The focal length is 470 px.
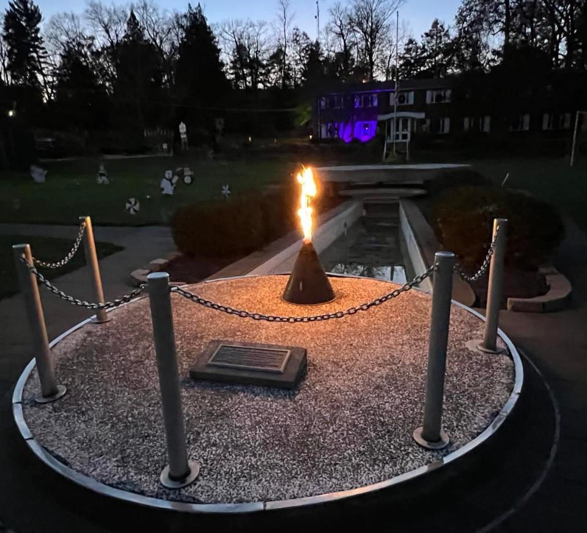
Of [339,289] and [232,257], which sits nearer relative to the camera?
[339,289]

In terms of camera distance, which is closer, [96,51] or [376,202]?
[376,202]

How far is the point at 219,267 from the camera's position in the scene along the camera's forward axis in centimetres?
790

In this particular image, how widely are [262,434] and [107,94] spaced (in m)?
51.6

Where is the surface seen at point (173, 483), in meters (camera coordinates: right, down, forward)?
(-0.66, 1.20, 2.58)

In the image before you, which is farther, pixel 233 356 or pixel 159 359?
pixel 233 356

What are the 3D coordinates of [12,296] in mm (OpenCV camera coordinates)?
(-3841, 410, 6359)

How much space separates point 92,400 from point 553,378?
3670 mm

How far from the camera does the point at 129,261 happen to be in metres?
8.41

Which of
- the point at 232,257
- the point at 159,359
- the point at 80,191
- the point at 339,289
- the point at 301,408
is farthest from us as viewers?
the point at 80,191

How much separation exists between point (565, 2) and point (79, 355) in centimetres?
5121

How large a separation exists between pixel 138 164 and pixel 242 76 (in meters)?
27.9

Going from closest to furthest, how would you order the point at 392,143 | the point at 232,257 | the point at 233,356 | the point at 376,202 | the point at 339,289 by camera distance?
the point at 233,356
the point at 339,289
the point at 232,257
the point at 376,202
the point at 392,143

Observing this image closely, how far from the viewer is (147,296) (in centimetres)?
594

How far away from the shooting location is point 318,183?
18.1 meters

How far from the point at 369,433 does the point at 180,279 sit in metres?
4.78

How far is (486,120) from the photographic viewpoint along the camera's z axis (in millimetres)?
41062

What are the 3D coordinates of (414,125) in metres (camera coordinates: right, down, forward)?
(10.77, -12.53, 41.28)

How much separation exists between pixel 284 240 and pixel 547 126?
40.6 meters

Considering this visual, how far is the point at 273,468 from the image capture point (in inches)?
106

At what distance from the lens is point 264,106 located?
5069 centimetres

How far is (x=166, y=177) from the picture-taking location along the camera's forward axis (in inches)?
690

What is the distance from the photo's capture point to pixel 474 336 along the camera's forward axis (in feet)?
14.4
